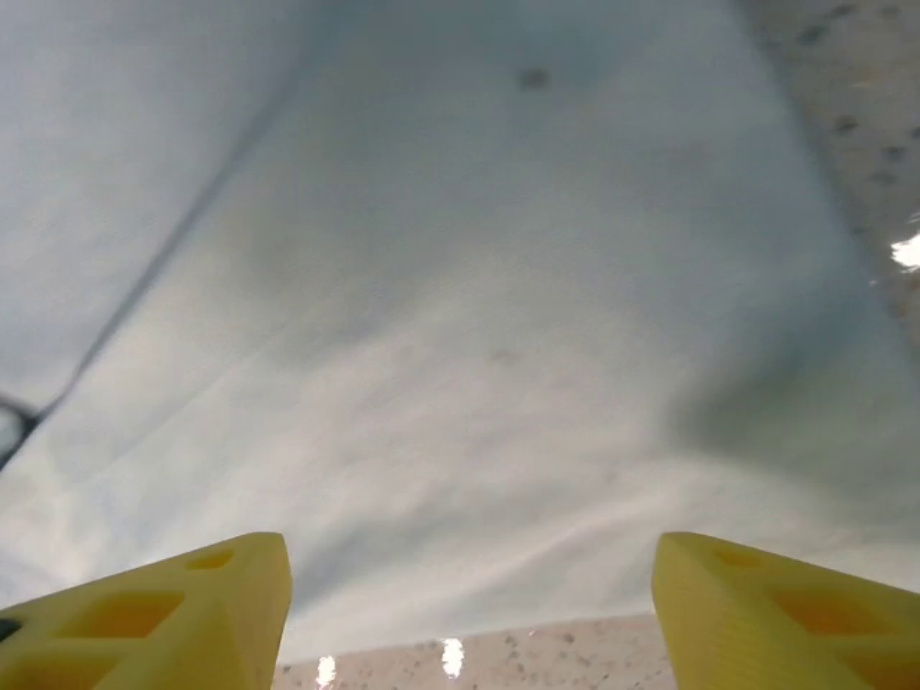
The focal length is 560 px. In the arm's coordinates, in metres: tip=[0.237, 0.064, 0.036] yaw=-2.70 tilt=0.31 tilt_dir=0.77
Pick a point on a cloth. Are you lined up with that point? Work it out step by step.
Cloth: at (522, 308)
Where the gripper would land: (512, 436)
Offset right in the picture ≈ 0.000 m
Offset up in the picture ≈ 0.031 m
Picture right, in the arm's axes = (cos(yaw), sin(yaw)) = (cos(-2.70), sin(-2.70)) = (-0.904, -0.427)
Picture up, in the arm's axes = (-sin(yaw), cos(yaw)) = (0.427, -0.904)
Move = offset right × picture right + offset up × picture up = 0.000 × (-0.904, -0.427) + 0.031 × (0.427, -0.904) = (0.013, -0.028) m
Goal = tip + move = (0.237, 0.064) + (0.013, -0.028) = (0.250, 0.036) m
Length of the move = √(0.013² + (-0.028)²) = 0.031 m
Lined up (within 0.02 m)? 0.031 ≥ 0.02, so no
